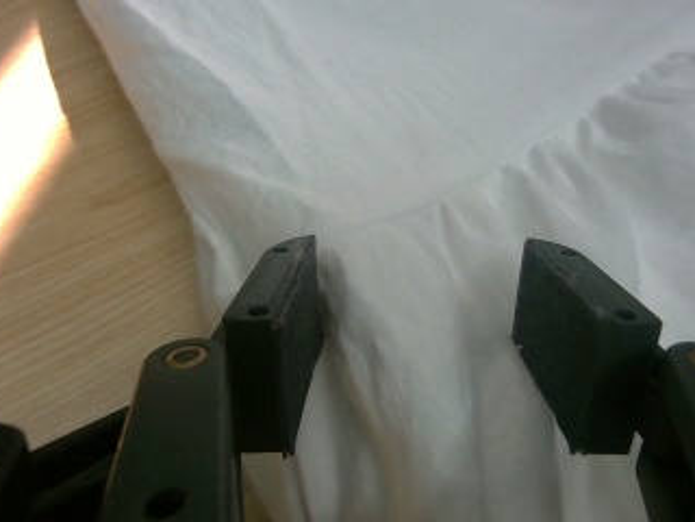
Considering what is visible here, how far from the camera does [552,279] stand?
87mm

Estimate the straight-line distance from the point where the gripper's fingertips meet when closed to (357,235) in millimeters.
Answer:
34

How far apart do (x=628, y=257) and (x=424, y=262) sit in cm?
6.4

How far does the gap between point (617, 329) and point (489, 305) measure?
0.187 ft

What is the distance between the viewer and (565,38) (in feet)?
0.645

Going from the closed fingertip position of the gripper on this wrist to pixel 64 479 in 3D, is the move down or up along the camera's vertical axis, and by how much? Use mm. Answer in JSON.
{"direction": "down", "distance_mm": 23}

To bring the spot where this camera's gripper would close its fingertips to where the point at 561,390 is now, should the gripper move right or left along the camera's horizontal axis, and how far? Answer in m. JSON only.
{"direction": "right", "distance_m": 0.023}

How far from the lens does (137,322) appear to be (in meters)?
0.140

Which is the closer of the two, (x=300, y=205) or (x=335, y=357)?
(x=335, y=357)

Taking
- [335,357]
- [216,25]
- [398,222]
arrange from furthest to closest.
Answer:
[216,25], [398,222], [335,357]

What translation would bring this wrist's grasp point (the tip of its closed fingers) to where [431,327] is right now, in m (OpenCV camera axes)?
(0.005, 0.009, 0.007)

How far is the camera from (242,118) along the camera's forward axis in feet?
0.559

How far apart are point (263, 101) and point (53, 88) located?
0.277ft

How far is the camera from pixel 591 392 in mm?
74

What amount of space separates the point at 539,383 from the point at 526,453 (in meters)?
0.015

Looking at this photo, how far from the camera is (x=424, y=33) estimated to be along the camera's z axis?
0.649ft

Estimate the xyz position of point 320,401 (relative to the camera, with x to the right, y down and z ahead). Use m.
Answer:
(-0.006, 0.031, 0.106)

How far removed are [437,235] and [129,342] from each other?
0.095 m

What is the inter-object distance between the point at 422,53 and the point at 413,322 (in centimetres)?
12.5

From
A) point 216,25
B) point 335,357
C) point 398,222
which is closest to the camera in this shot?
point 335,357

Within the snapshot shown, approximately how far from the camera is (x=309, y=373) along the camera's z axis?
0.095 meters

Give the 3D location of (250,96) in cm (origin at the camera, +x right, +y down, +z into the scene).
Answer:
(-3.5, -6.0, 17.6)

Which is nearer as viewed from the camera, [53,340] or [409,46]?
[53,340]

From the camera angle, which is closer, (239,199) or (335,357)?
(335,357)

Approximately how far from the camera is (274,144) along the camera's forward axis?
0.166 metres

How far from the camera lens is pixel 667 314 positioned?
127 millimetres

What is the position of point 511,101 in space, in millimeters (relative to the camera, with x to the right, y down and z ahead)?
(64, -62, 179)
